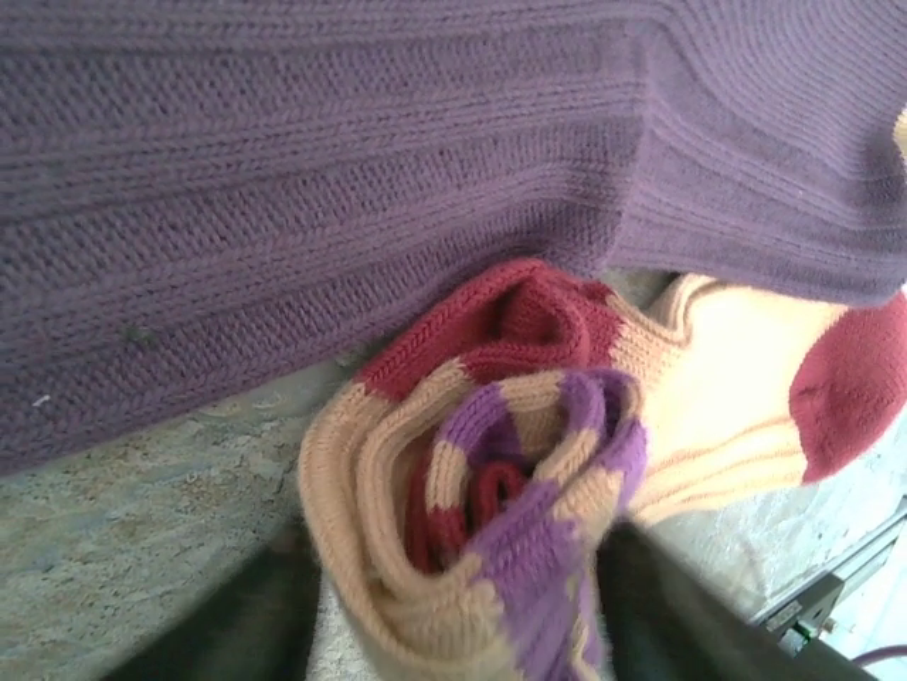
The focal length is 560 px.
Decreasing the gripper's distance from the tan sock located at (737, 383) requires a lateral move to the right.
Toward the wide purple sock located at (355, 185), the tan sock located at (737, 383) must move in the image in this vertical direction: up.
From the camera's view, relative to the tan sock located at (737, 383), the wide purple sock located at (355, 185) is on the left.
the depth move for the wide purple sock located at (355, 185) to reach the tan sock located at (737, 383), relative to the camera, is farther
